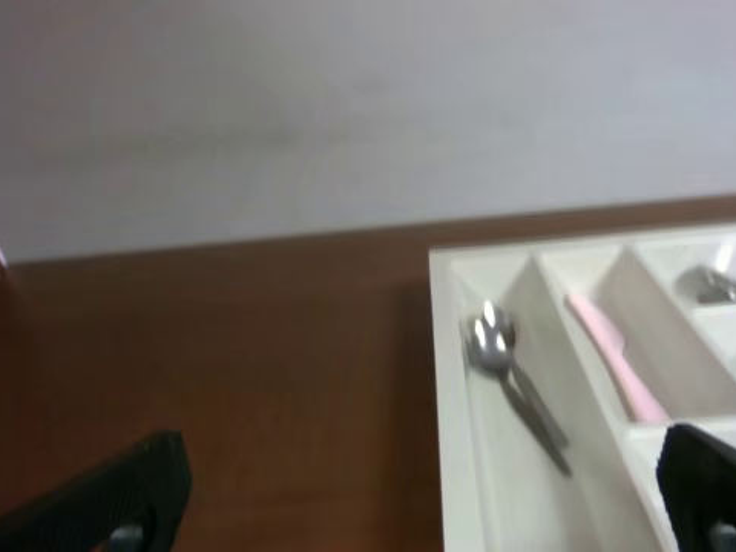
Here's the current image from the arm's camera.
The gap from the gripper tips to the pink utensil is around 13.3 inches.
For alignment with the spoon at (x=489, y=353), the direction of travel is right.
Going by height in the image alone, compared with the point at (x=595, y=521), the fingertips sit higher.
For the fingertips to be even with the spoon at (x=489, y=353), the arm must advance 9.5 inches.
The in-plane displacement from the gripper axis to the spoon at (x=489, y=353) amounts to 1.8 inches to the right and 5.7 inches down.
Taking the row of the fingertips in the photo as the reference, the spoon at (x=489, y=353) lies above it.
